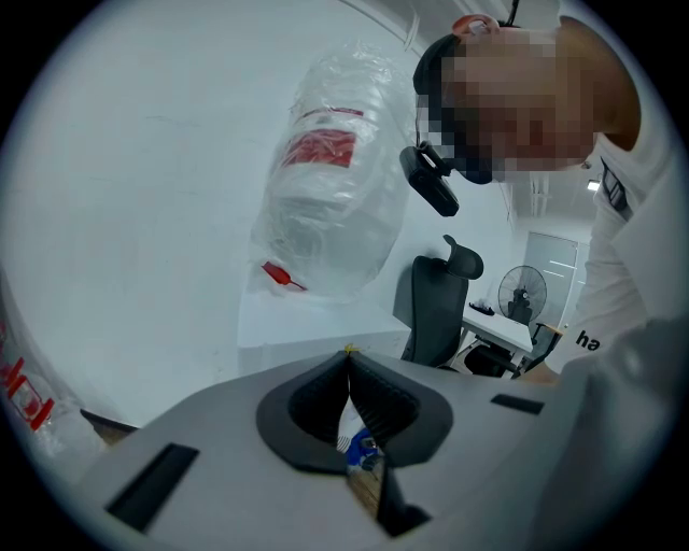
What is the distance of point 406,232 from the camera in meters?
0.61

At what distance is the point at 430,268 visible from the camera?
0.64m

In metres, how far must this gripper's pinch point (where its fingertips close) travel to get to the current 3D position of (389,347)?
0.18

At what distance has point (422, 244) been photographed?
2.251ft

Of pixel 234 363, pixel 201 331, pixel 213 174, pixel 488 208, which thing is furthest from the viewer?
pixel 488 208

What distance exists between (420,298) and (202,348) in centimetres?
73.6

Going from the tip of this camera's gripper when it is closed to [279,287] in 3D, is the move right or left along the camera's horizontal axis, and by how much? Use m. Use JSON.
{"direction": "left", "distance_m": 0.126}

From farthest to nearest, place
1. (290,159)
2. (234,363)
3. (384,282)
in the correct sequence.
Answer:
(384,282) > (234,363) > (290,159)

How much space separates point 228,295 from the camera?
347 mm

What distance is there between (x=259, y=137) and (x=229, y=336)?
1.672ft

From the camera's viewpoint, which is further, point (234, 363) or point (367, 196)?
point (234, 363)

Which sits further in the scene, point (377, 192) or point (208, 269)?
point (208, 269)

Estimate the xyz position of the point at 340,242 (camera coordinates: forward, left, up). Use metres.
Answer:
(0.217, 0.006, 0.042)

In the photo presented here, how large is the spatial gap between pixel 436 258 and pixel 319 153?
67.6cm

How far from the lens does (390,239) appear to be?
9.92 inches

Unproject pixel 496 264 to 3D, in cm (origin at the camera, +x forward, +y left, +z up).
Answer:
(168.2, -199.4, 12.1)

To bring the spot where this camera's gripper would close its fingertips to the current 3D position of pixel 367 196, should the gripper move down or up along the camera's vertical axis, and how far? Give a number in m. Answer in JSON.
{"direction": "up", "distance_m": 0.158}

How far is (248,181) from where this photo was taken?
1.021 ft

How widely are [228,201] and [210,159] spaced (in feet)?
0.36

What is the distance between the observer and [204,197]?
27.2cm

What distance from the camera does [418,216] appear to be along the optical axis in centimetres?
63.1

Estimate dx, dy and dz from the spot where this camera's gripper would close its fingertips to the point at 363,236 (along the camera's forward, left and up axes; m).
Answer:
(0.114, -0.017, 0.106)

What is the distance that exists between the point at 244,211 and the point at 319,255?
0.828ft

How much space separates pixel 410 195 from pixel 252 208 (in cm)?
55.7

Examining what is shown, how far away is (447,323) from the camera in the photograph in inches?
27.63

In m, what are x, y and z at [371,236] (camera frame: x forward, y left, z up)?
(0.230, -0.038, 0.054)
